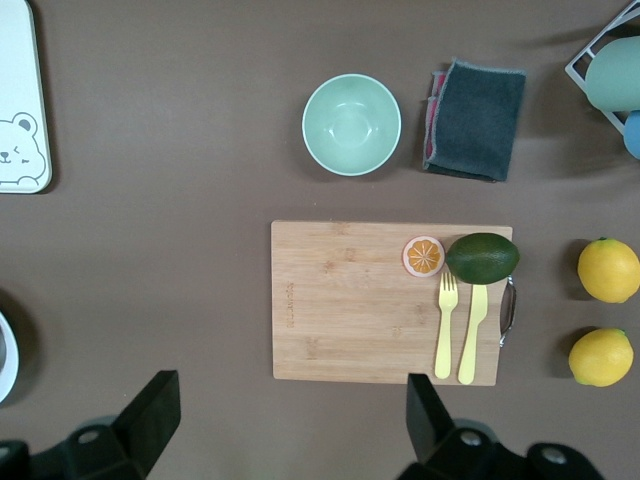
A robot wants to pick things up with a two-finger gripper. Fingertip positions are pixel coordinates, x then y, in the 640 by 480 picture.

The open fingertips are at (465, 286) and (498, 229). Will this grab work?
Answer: Yes

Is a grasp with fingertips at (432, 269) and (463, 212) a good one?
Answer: No

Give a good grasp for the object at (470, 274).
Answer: [[477, 289], [482, 225]]

